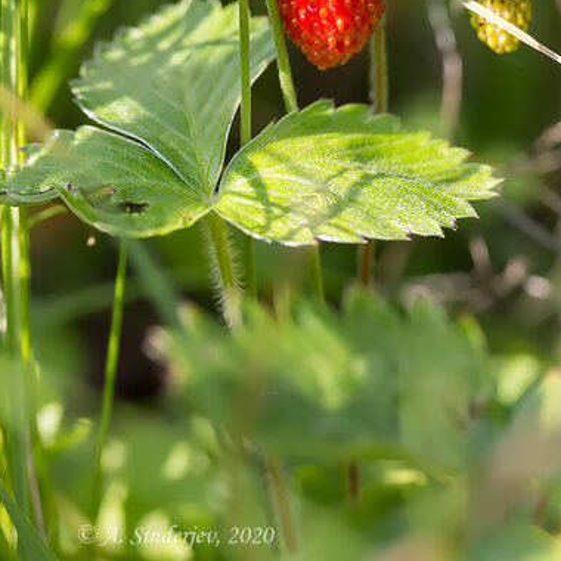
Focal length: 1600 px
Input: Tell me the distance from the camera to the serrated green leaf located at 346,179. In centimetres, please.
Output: Its depth is about 16.8 cm.
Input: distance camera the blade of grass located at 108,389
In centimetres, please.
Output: 18.0 cm from the camera.
